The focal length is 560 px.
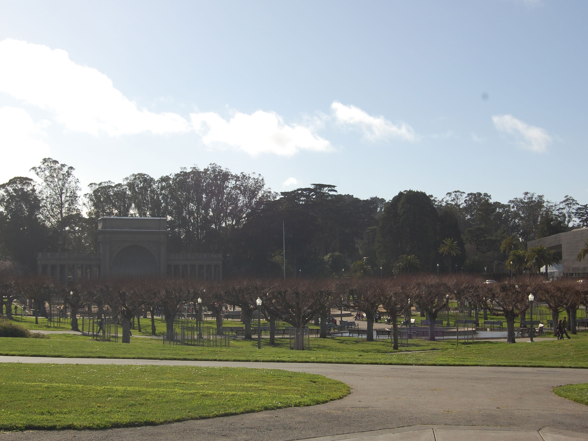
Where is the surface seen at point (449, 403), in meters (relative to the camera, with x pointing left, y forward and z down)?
(-3.65, 13.08, 4.29)

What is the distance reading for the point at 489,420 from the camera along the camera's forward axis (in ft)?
37.0

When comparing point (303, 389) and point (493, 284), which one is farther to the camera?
point (493, 284)

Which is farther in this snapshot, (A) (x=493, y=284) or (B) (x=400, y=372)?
(A) (x=493, y=284)

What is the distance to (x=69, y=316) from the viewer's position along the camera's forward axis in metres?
69.7

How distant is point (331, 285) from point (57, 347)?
1129 inches

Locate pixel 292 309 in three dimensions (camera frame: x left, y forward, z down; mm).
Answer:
(137, 42033, 6716)

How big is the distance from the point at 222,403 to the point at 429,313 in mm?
34267

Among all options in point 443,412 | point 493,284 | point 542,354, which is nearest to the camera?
point 443,412

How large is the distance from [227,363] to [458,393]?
884 cm

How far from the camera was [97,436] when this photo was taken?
9928mm

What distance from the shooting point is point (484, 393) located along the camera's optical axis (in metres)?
14.7

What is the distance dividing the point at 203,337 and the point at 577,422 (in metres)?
31.8

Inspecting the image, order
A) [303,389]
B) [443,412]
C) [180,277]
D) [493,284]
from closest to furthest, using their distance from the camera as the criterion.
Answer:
[443,412] < [303,389] < [493,284] < [180,277]

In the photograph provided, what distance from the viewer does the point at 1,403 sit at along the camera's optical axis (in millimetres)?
11512

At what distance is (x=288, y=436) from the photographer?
398 inches

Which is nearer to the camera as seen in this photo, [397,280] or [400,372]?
[400,372]

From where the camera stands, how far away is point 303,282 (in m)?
51.4

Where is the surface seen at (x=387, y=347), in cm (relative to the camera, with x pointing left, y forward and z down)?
(-624, 3726, 850)

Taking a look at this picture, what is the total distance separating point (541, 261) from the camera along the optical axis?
76995 millimetres

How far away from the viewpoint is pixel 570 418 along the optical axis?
38.0 ft

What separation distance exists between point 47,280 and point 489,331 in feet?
161

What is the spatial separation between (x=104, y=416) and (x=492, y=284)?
44.9 metres
